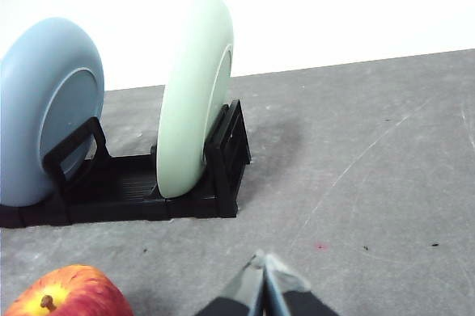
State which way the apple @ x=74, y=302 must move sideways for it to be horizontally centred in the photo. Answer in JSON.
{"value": "right"}

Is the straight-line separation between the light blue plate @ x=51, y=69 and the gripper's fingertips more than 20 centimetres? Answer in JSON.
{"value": true}

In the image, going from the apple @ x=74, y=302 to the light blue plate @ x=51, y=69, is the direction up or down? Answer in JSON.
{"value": "up"}

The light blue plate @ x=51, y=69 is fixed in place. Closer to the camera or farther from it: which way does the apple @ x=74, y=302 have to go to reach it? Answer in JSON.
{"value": "farther"}

